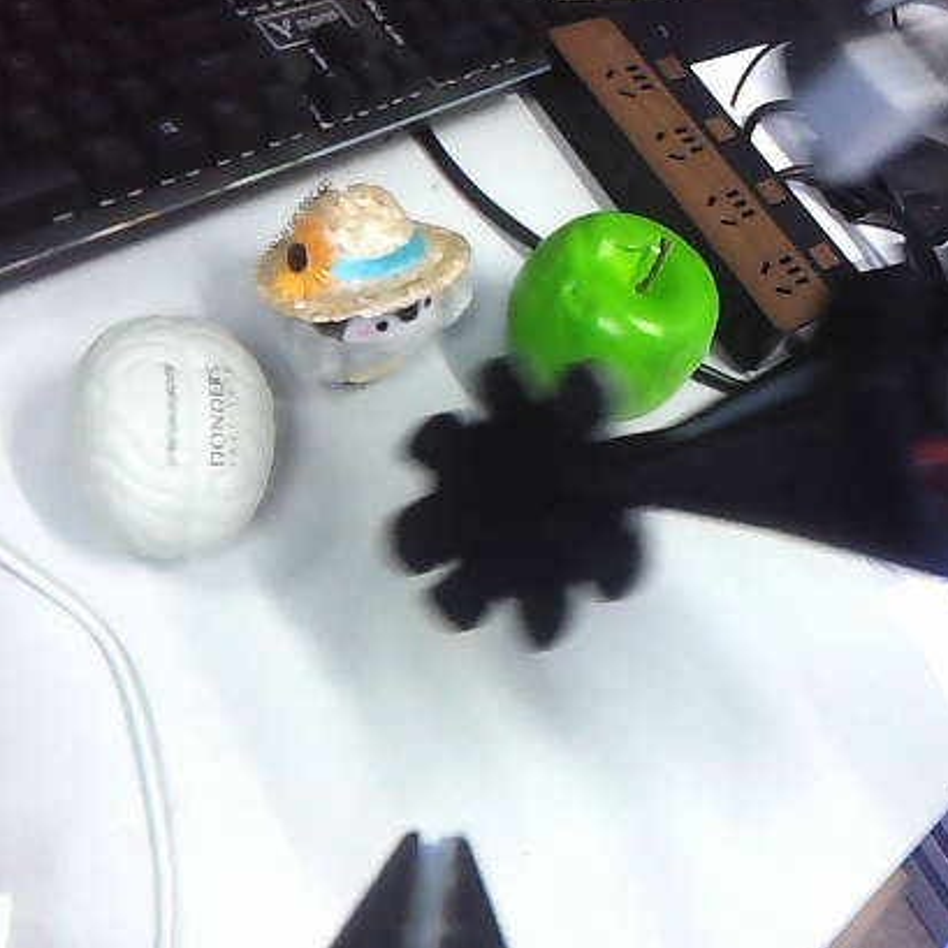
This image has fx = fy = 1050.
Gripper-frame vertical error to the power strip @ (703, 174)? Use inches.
down: 2.2 inches
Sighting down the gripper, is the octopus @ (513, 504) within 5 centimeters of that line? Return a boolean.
false
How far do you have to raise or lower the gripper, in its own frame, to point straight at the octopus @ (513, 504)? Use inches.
down: 3.1 inches
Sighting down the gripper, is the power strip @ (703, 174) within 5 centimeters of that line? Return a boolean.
false
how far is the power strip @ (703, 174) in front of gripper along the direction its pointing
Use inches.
17.1 inches
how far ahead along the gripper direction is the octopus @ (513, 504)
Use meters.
0.179 meters
